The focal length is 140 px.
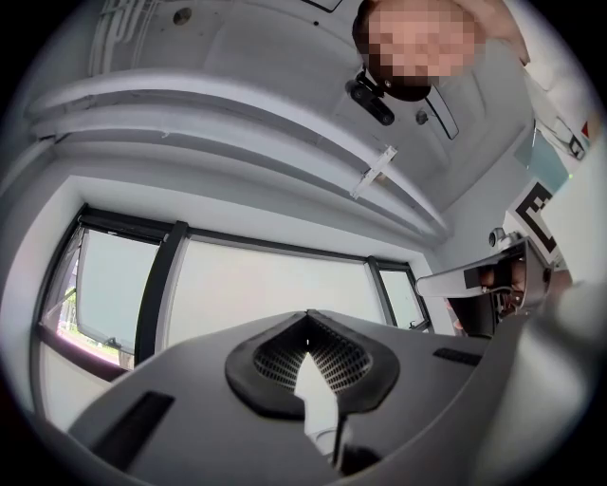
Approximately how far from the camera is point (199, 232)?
794 millimetres

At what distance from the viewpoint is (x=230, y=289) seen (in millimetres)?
752

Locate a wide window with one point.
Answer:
(276,286)

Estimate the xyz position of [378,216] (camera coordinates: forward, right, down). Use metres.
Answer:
(1.303, 0.728, -0.252)

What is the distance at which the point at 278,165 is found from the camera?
80.9 cm

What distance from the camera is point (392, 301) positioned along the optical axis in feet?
4.248

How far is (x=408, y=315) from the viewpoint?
131.0cm

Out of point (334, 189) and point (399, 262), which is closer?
point (334, 189)

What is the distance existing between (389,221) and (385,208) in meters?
0.303

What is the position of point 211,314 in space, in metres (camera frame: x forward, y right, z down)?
(0.627, -0.486, 0.379)

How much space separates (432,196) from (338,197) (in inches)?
113.55

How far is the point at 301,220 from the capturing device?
33.72 inches

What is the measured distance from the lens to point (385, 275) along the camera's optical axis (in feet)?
4.794

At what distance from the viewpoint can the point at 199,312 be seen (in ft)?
1.970

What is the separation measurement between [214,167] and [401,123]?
249.7 cm

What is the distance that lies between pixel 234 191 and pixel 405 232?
1.910m

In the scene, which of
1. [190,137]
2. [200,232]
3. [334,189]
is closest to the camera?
[190,137]

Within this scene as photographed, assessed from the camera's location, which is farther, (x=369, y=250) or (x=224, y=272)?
(x=369, y=250)
